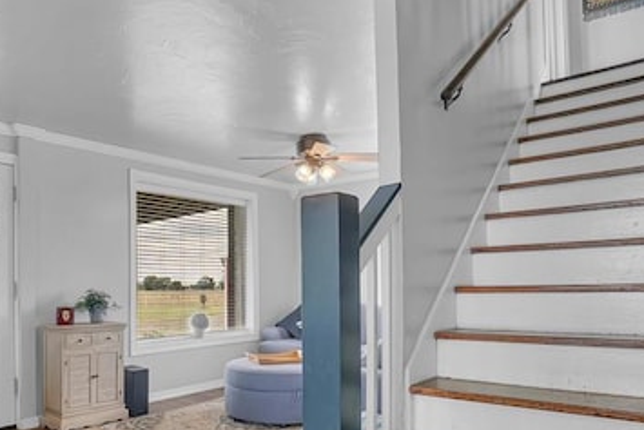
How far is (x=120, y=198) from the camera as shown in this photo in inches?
178

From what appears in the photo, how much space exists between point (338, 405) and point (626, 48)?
4.61 metres

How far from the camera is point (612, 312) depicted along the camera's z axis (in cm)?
198

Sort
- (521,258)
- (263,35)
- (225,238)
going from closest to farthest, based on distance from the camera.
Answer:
(521,258) < (263,35) < (225,238)

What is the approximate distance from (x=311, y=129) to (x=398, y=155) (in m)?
2.62

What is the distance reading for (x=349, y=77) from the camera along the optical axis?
3.48 meters

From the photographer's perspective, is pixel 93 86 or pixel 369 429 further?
pixel 93 86

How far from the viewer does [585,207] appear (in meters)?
2.35

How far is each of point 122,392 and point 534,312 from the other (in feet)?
10.3

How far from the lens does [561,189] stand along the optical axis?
261cm

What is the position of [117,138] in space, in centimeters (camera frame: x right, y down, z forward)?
(-177, -66, 429)

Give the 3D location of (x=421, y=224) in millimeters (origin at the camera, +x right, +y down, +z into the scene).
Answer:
(356, 46, 2068)

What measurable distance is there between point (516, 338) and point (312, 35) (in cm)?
184

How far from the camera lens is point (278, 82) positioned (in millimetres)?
3450

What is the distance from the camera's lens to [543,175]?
2885 mm

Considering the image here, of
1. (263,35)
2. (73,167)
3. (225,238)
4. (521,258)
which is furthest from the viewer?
(225,238)

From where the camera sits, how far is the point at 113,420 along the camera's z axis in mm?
3696

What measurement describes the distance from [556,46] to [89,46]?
12.1ft

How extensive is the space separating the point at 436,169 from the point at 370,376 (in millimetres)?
931

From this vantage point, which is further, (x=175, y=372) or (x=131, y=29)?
(x=175, y=372)

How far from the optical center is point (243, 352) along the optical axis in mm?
5665

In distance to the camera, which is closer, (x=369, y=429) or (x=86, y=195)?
(x=369, y=429)

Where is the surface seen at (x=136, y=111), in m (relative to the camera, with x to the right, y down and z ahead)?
(-1.36, -0.75, 3.69)
